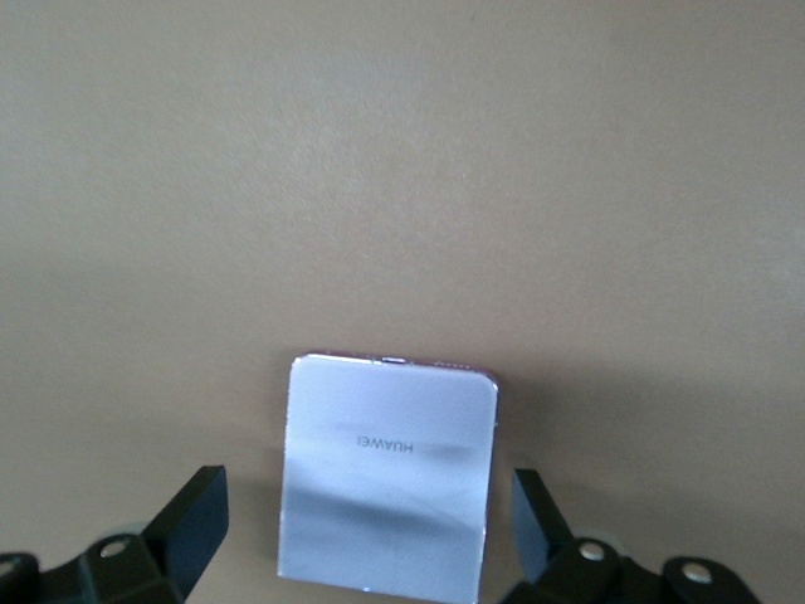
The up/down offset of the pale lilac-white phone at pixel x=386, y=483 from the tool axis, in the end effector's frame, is 0.4 centimetres down.
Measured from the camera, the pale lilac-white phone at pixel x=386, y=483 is 17.0 centimetres away.
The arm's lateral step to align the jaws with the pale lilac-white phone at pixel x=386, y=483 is 0.4 centimetres right.
